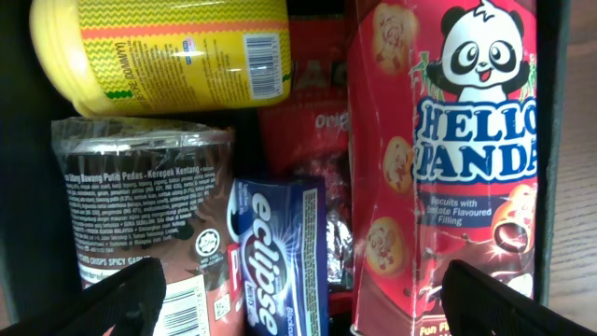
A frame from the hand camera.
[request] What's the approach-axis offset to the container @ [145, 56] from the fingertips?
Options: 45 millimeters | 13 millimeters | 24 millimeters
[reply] 45 millimeters
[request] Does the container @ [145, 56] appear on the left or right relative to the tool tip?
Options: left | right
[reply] left
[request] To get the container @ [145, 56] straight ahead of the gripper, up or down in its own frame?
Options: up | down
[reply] up
